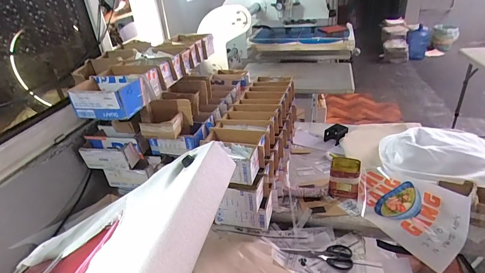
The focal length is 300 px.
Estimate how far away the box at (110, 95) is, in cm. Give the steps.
Edges: (70, 102), (152, 98)
Actual size across the line of sight: about 20.9 cm
Apparent size = sqrt((152 - 70)^2 + (102 - 98)^2) = 82 px
Depth = focal length * actual size / apparent size = 300 * 20.9 / 82 = 76.5 cm
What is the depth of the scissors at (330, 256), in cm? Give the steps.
Edges: (281, 249), (347, 271)
Actual size across the line of sight: about 18.3 cm
Apparent size = sqrt((347 - 281)^2 + (271 - 249)^2) = 70 px
Depth = focal length * actual size / apparent size = 300 * 18.3 / 70 = 78.4 cm
